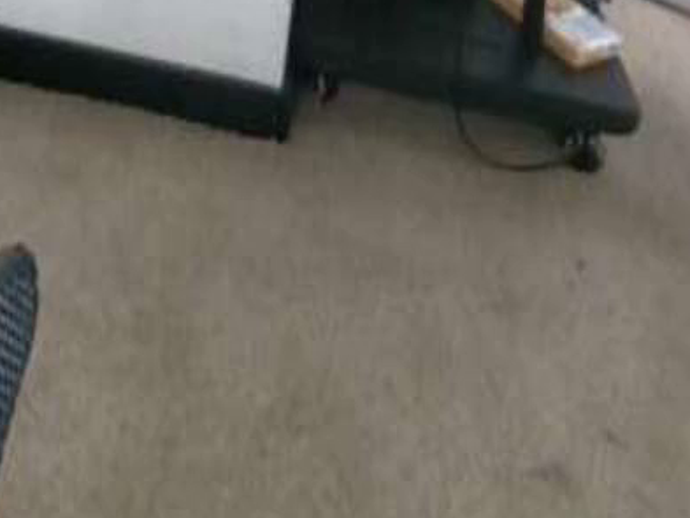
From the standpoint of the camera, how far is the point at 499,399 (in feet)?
2.458

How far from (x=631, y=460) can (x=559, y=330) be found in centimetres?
12.2

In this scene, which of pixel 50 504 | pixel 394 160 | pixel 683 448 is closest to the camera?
pixel 50 504

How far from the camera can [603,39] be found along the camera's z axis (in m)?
1.035

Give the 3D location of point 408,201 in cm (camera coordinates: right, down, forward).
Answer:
(6.8, -4.6, 90.7)

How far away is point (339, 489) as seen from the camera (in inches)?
25.68

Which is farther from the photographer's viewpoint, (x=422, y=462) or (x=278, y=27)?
(x=278, y=27)

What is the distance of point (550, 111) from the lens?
0.976 metres

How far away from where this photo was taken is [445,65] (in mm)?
963

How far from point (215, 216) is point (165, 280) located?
87 millimetres

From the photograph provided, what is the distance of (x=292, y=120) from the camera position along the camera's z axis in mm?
943

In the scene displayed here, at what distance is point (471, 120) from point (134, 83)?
15.99 inches

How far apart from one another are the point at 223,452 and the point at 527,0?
568 mm

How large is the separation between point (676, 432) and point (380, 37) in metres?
0.443

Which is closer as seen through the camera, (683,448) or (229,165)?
(683,448)

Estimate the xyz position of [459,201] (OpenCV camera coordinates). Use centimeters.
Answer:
(12.4, -4.7, 92.7)

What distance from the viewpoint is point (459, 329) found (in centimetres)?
79.8

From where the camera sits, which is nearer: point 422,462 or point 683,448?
point 422,462

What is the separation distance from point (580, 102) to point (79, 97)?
0.558 m

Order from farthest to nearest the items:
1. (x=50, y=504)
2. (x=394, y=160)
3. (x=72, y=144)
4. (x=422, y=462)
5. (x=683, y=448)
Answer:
(x=394, y=160) > (x=72, y=144) > (x=683, y=448) > (x=422, y=462) > (x=50, y=504)

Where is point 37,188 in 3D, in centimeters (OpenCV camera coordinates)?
(-29.0, -4.9, 79.6)

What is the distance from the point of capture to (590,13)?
1.123 metres

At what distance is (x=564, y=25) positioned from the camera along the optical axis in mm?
1039
